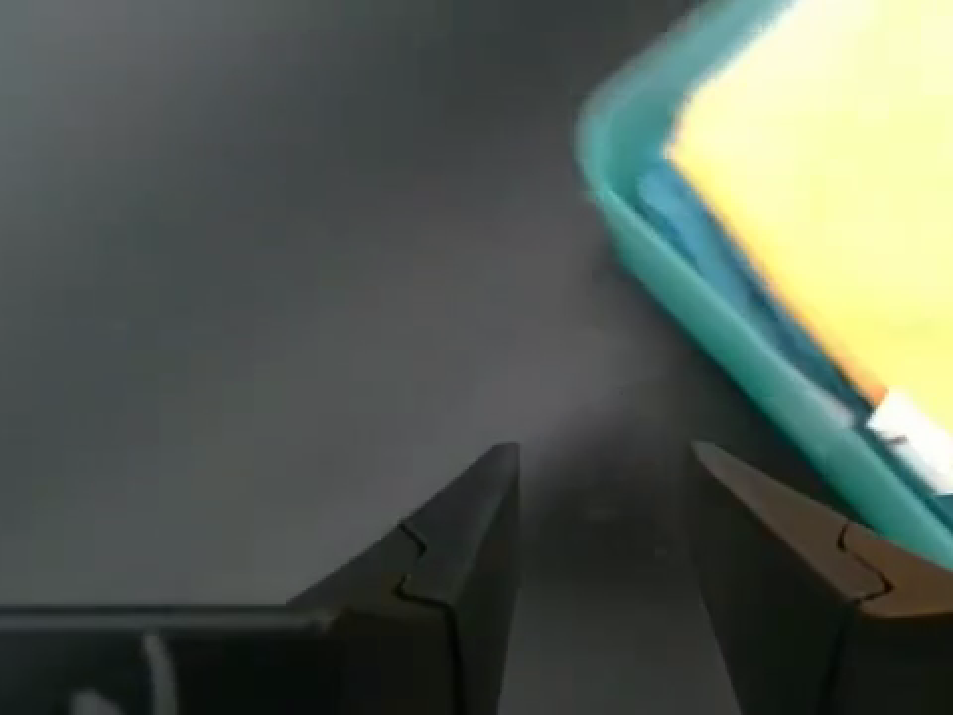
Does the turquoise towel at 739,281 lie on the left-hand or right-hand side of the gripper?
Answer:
right
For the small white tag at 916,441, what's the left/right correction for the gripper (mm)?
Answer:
right: 75 mm
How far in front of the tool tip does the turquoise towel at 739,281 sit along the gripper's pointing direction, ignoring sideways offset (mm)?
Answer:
about 62 mm
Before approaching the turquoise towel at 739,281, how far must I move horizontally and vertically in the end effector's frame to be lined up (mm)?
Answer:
right: 38 mm / up: 20 mm
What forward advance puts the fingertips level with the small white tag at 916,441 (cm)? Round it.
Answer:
about 4 cm
